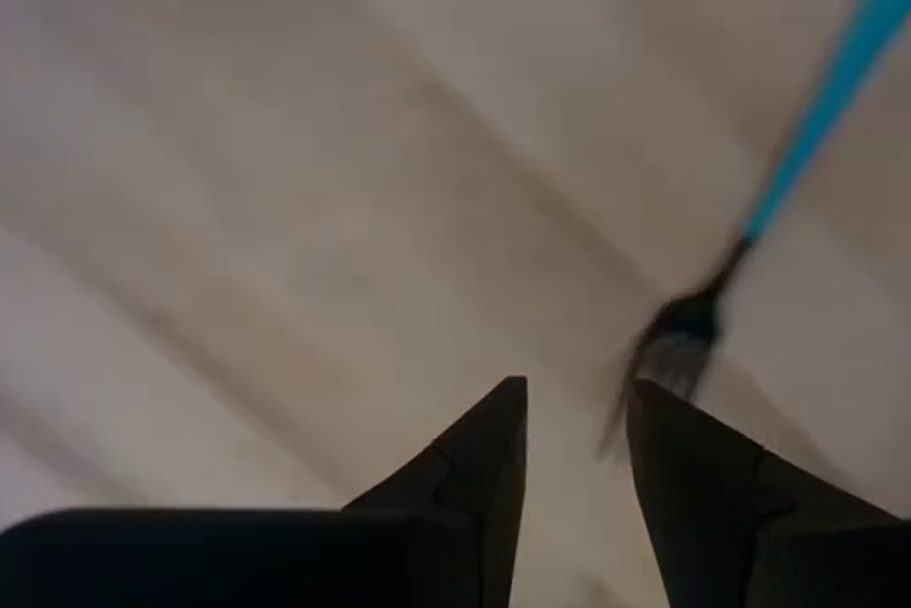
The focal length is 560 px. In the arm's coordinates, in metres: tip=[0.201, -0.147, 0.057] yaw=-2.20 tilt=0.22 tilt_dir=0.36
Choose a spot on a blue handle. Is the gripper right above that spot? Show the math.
Blue handle: at (862, 50)
Spot straight below the gripper: (609, 322)
Gap right in the picture: about 0.065 m
Gap up in the picture: about 0.078 m
Picture right, in the arm's axes = (cos(yaw), sin(yaw)) = (cos(-2.20), sin(-2.20)) = (-0.589, -0.808)
Picture up, in the arm's axes = (-sin(yaw), cos(yaw)) = (0.808, -0.589)
Move = gap right * picture right + gap up * picture up = 0.065 * (-0.589, -0.808) + 0.078 * (0.808, -0.589) = (0.025, -0.098) m
Goal = tip + move = (0.201, -0.147) + (0.025, -0.098) = (0.226, -0.245) m
Distance to move = sqrt(0.025^2 + (-0.098)^2) = 0.101 m
Lined up (within 0.02 m)? 0.101 >= 0.02, so no
